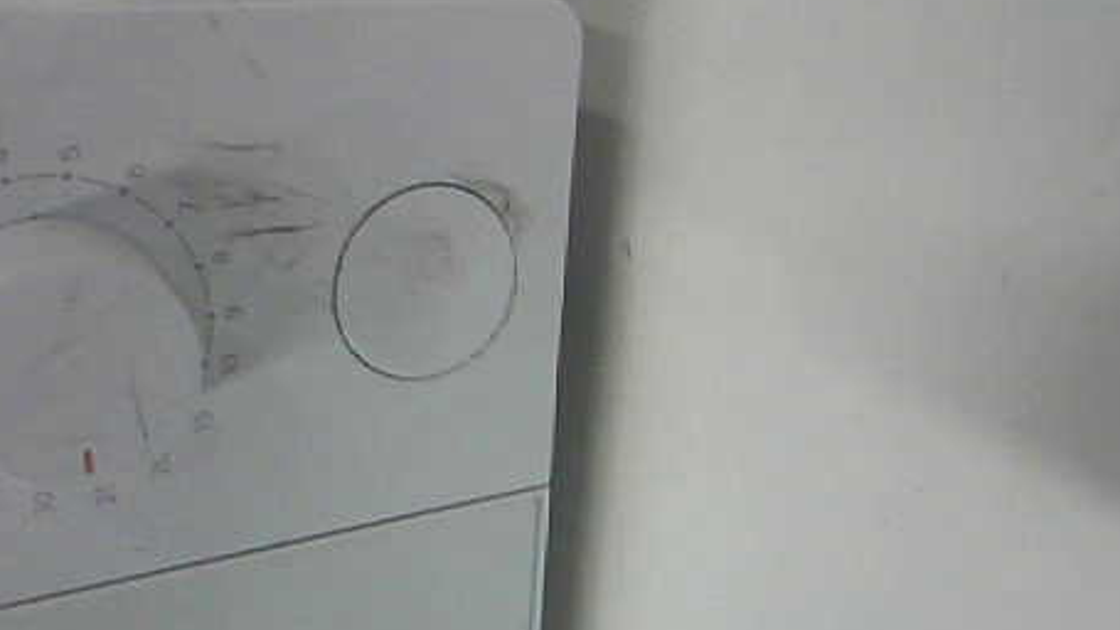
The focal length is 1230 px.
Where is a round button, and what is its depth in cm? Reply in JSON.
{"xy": [427, 274], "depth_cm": 21.4}
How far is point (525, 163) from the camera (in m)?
0.21
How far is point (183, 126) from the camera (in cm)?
18.5
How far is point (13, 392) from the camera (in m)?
0.17
